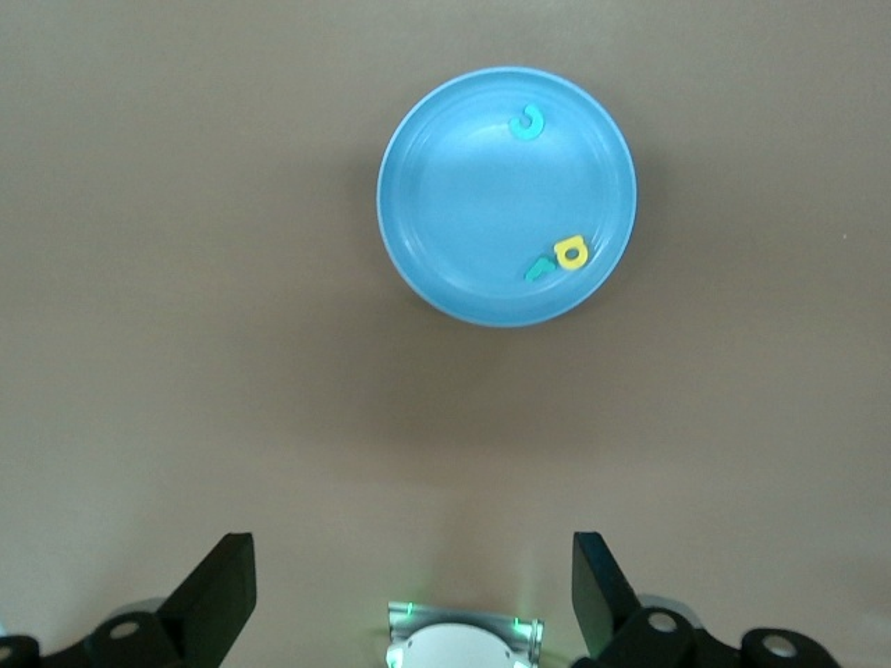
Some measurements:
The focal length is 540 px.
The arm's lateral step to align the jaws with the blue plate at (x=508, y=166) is 5.5 centimetres to the right.
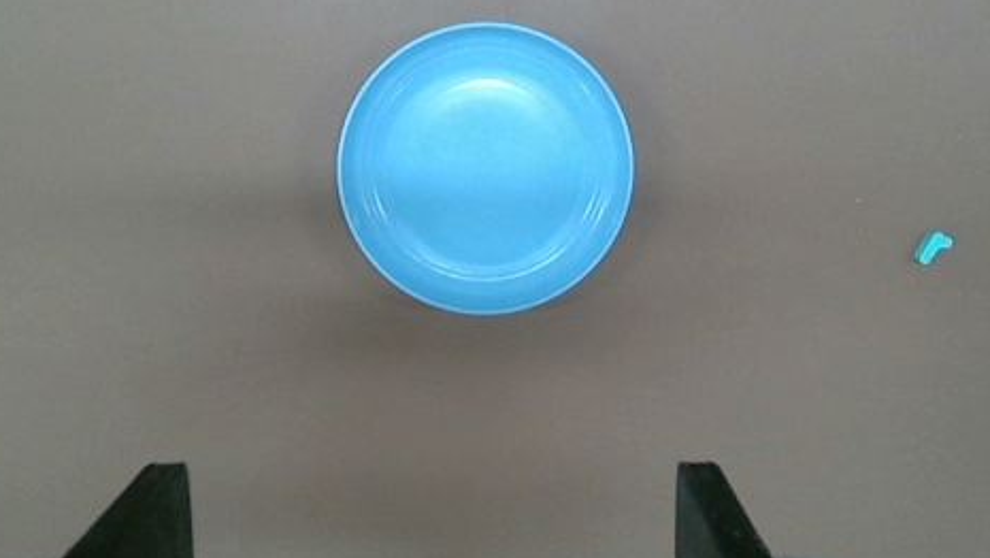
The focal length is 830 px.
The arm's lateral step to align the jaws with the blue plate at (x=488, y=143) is 1.0 centimetres to the right.
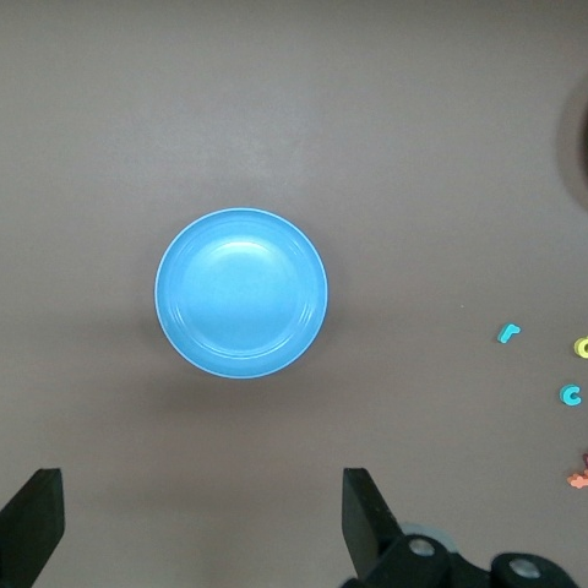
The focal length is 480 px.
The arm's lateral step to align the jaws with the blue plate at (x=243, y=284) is 2.0 centimetres to the right.
